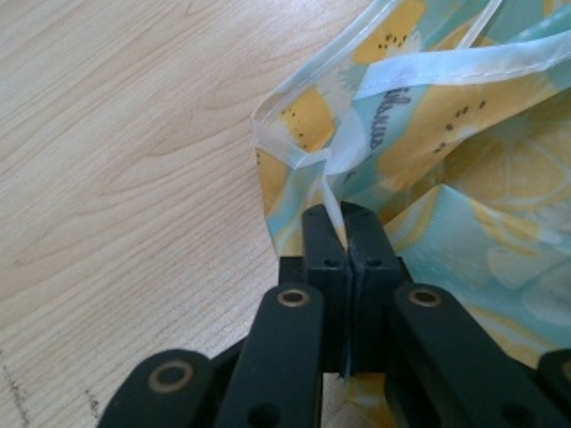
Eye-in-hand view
<question>How much further from the lens than the cloth at (x=491, y=161) is the point at (x=16, y=66)? No need to be exact.</question>
<answer>0.08 meters</answer>
<question>How much further from the lens than the point at (x=184, y=200) is the point at (x=31, y=68)? No need to be exact.</question>
<answer>0.04 meters</answer>
<question>How much further from the lens than the point at (x=423, y=295) is the point at (x=2, y=296)? No need to be exact.</question>
<answer>0.07 meters</answer>
<question>How much distance separates the camera from the point at (x=380, y=154)? No need to be exact.</question>
<answer>0.10 meters</answer>
